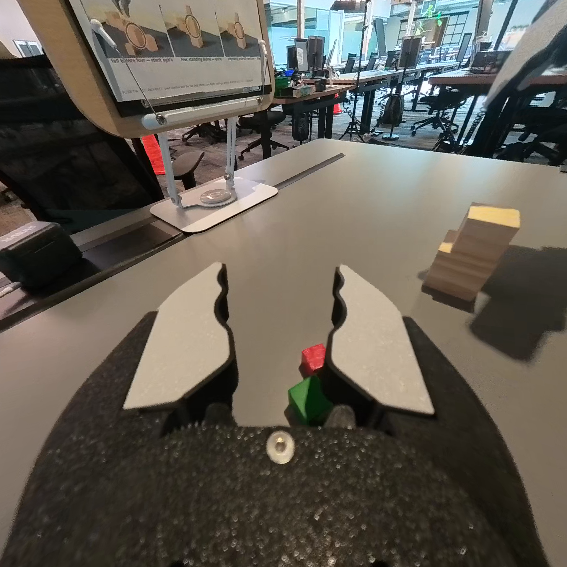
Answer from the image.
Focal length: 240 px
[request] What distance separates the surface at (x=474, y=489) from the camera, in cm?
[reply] 4.7 centimetres
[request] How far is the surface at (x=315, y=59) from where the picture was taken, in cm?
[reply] 303.6 centimetres
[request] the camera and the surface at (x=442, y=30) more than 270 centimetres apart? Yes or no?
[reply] yes
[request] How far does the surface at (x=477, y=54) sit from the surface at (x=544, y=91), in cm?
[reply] 43.7 centimetres
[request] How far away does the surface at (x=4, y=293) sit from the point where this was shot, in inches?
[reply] 11.4 inches
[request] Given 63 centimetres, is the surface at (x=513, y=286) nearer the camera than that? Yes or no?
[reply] yes
